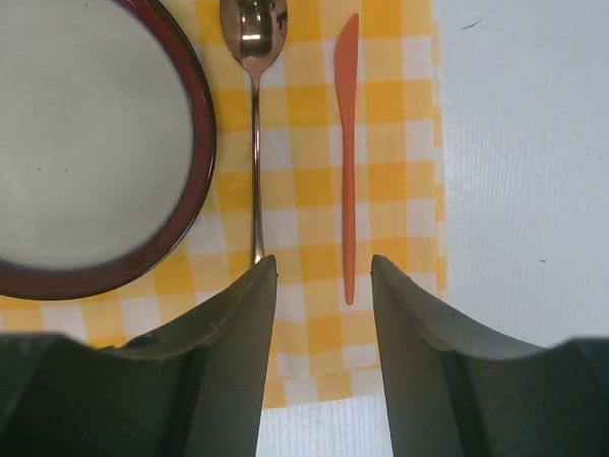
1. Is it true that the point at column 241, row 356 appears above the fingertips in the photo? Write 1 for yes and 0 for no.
0.
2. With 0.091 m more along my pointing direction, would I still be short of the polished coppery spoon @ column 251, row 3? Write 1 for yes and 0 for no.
1
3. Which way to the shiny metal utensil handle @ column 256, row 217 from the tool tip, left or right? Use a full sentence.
Horizontally, the shiny metal utensil handle @ column 256, row 217 is offset from the gripper to the left.
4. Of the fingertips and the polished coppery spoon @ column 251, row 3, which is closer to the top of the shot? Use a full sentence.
The polished coppery spoon @ column 251, row 3 is closer to the top edge than the fingertips.
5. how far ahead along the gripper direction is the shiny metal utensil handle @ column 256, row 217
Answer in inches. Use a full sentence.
The approach-axis offset between the TCP and the shiny metal utensil handle @ column 256, row 217 is 3.3 in.
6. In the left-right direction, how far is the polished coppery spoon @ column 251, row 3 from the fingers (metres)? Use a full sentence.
To line the gripper up with the polished coppery spoon @ column 251, row 3, it needs to move 0.039 m to the left.
